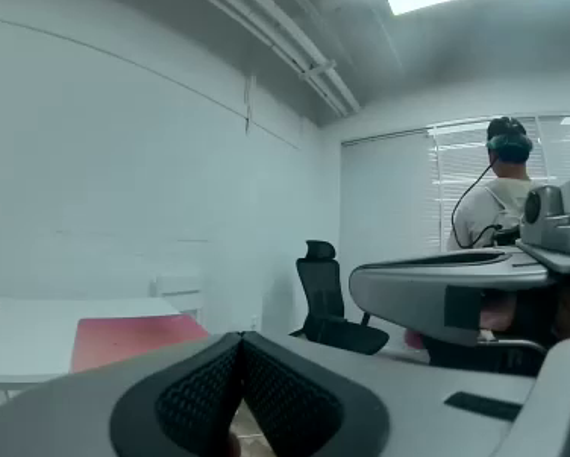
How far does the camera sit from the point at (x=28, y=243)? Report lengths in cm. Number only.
61.8
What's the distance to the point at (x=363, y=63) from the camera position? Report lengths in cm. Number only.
242.9
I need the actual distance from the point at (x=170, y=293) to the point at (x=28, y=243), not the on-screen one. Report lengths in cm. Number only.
81.1
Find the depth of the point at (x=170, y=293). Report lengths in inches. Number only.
47.6
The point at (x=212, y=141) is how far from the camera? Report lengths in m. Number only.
1.496
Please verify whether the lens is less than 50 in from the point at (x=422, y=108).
No
